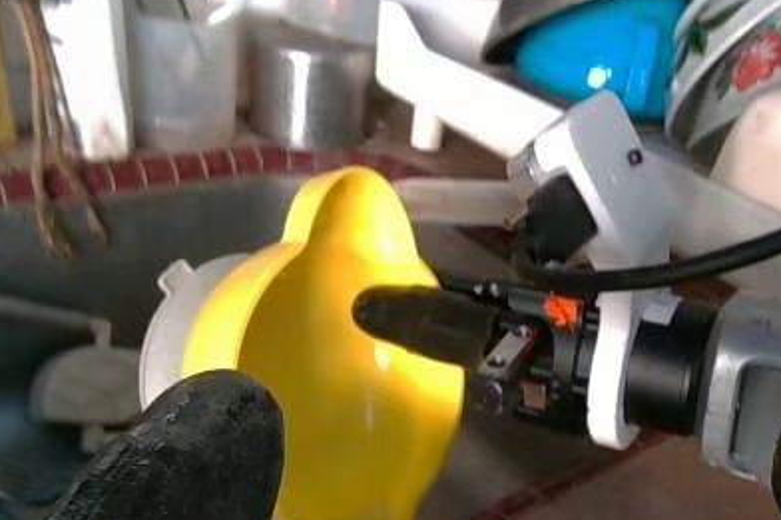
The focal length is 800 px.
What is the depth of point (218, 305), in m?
0.258
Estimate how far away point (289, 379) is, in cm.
30.5
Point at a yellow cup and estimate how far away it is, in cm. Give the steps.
Location: (371, 409)
Edges: (268, 247), (419, 500)
Size in the image = √((419 - 268)² + (500 - 247)²) = 295 px
Real size ≈ 11.3 cm
Depth = focal length × real size / size in the image = 800 × 11.3 / 295 = 30.6 cm
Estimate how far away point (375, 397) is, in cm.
32.8
